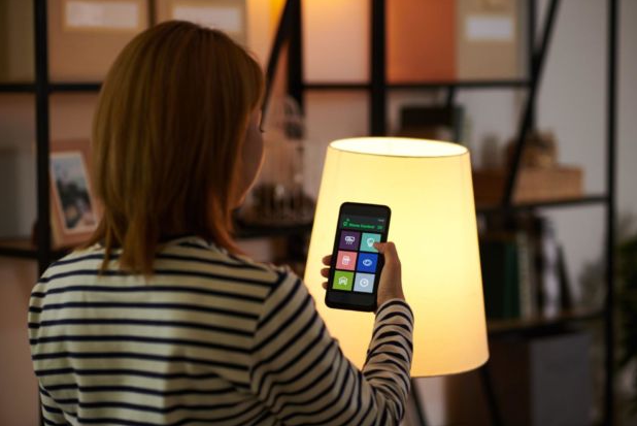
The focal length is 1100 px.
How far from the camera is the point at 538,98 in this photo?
3.82 m

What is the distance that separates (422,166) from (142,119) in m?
0.60

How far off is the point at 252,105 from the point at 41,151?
44.4 inches

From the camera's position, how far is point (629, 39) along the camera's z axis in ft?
13.7

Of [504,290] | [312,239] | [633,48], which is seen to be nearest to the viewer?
[312,239]

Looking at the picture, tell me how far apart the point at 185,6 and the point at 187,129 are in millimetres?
1405

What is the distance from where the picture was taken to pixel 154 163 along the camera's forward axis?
1228mm

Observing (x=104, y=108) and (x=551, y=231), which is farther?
(x=551, y=231)

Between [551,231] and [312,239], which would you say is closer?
[312,239]

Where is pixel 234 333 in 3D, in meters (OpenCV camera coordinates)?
(-0.09, 0.13, 1.21)

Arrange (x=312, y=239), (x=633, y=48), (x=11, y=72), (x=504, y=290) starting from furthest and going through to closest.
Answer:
(x=633, y=48)
(x=504, y=290)
(x=11, y=72)
(x=312, y=239)

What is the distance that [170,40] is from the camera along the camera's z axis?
1265mm

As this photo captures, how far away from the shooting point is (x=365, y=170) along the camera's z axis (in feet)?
5.67

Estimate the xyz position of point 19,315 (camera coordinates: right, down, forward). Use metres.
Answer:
(-0.72, 0.25, 2.65)

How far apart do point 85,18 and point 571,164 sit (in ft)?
6.96

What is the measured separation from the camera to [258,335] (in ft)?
3.95

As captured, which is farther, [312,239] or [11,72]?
[11,72]

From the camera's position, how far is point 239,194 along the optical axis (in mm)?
1322

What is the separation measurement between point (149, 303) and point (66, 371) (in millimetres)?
171

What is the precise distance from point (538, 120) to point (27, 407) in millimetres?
2036

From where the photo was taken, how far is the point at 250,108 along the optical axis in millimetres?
1285

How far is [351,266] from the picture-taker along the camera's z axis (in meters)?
1.60

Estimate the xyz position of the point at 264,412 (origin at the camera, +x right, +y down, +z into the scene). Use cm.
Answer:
(-6, 23, 127)
